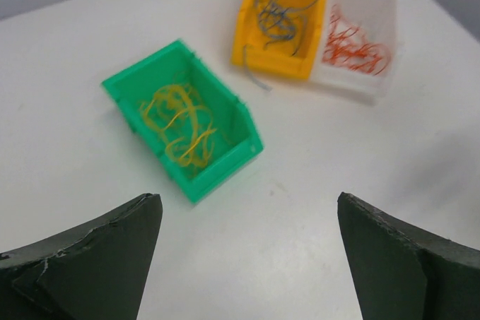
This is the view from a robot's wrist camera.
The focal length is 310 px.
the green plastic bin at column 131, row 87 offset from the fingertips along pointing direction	24.9 centimeters.
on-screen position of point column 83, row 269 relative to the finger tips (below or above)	Below.
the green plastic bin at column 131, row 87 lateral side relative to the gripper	Left.
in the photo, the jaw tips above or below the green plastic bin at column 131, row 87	Below.
